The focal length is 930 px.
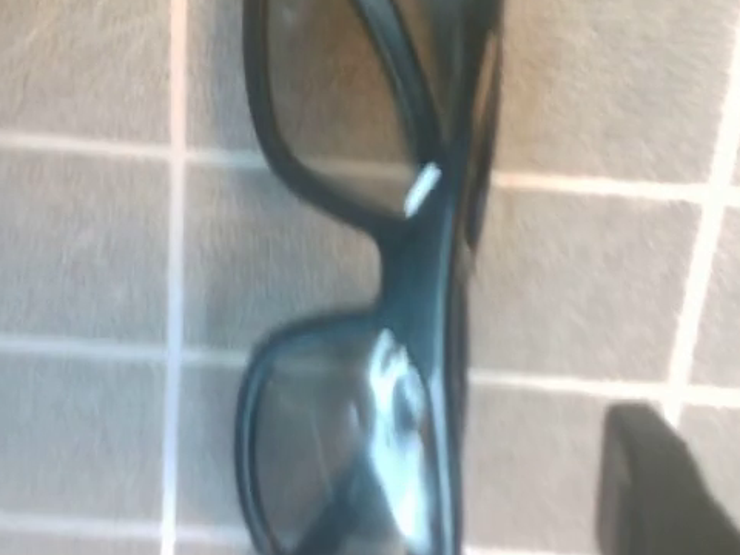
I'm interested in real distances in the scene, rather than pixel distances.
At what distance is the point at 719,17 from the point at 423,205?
6.0cm

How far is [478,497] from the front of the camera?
0.189 m

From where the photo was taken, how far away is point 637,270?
0.176m

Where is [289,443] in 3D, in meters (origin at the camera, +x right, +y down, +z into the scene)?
(-0.016, 0.033, 0.188)

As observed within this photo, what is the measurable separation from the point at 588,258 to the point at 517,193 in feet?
0.061

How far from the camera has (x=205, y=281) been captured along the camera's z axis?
17.9 centimetres

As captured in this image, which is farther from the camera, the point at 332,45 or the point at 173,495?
the point at 173,495

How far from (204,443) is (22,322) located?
0.042m

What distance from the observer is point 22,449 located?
0.621 ft

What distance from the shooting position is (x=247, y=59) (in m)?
0.168

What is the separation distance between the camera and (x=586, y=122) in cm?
16.9

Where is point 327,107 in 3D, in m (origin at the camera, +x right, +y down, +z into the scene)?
(-0.008, -0.031, 0.170)

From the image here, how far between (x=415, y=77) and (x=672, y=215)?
0.176 ft

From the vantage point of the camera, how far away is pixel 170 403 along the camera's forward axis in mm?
186

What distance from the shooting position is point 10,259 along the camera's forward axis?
17.9 centimetres

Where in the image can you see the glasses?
[415,273]
